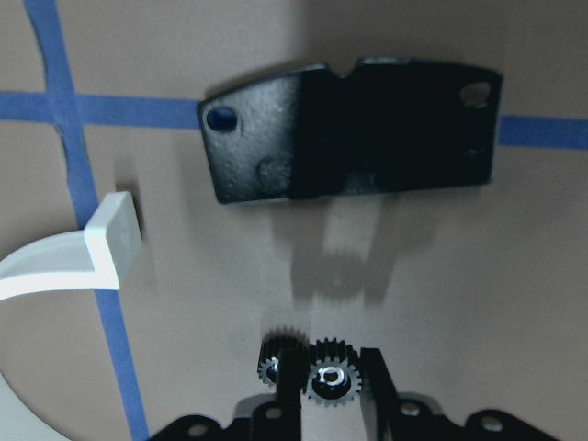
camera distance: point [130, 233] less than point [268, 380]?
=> yep
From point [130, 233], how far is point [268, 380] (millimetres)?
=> 84 mm
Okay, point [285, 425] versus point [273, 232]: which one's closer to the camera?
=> point [285, 425]
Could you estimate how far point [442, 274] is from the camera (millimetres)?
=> 163 mm
